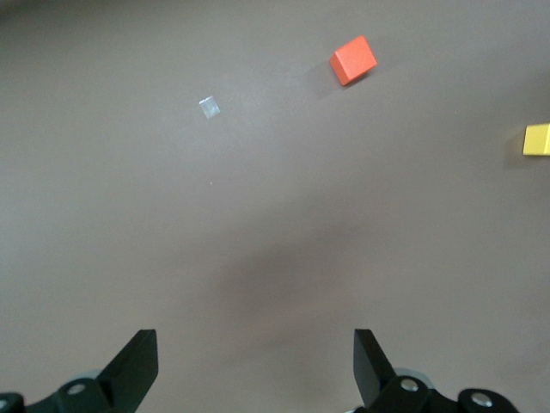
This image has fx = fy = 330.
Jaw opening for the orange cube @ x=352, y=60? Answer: roughly 61 millimetres
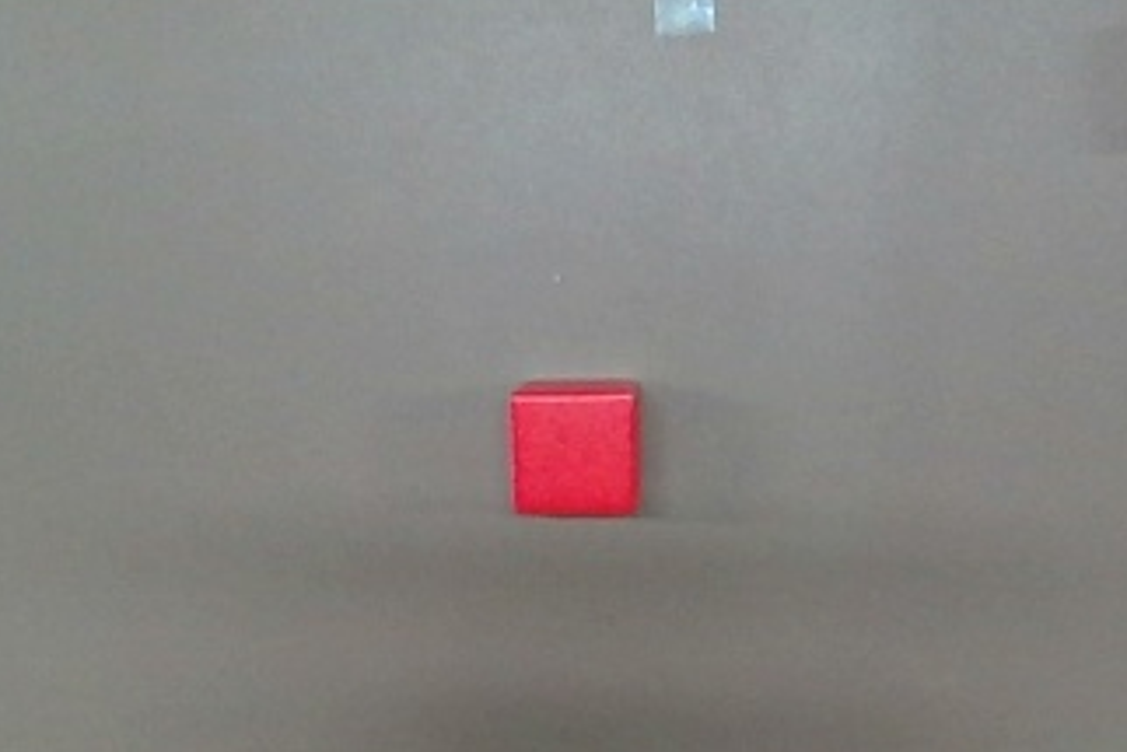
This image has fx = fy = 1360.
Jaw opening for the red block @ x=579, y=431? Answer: roughly 50 millimetres
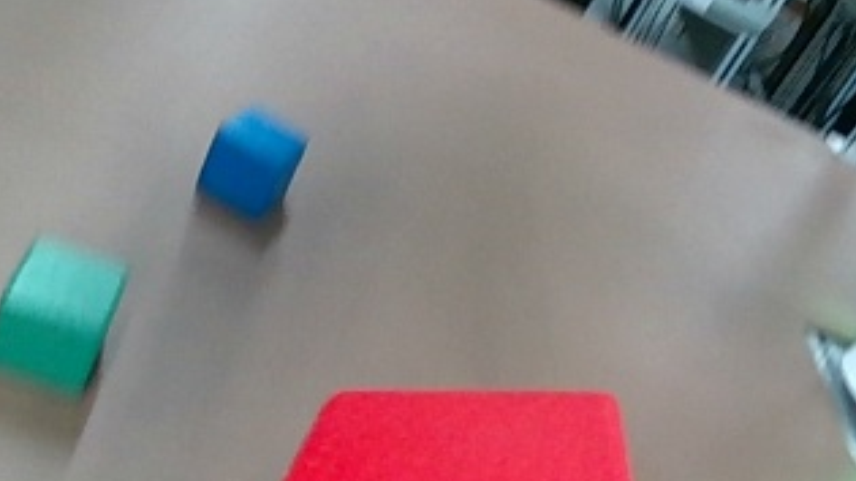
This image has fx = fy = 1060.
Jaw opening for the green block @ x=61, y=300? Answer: roughly 51 millimetres
